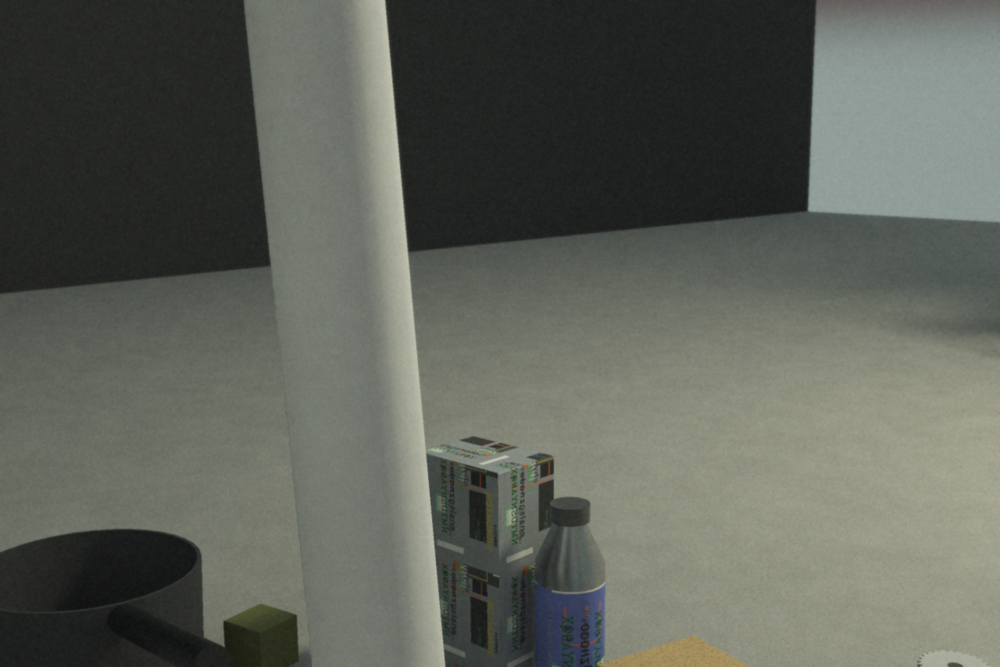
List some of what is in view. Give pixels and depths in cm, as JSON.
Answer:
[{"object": "cube", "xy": [262, 637], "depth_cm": 89.5}, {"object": "bottle", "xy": [569, 590], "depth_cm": 84.8}]

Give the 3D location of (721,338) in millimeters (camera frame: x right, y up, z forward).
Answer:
(437, -10, 2305)

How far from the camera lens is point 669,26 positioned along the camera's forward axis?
466.9 cm

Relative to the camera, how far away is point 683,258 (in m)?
3.67

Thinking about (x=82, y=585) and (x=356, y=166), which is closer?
(x=356, y=166)

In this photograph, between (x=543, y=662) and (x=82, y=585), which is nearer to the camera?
(x=543, y=662)

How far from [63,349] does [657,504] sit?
4.575ft

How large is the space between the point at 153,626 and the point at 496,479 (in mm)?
256

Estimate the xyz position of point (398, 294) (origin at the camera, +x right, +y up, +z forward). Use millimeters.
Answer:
(-40, 15, 455)

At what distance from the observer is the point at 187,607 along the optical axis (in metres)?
0.86

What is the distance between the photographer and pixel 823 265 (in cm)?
346.1

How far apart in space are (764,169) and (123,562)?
4616 mm

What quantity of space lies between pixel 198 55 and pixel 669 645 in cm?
279.6

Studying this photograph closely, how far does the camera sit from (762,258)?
3651mm

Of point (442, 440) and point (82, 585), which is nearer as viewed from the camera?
point (82, 585)

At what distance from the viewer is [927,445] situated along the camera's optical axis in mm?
1537

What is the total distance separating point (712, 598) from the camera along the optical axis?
1.05 metres

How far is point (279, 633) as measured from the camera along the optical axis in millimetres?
911
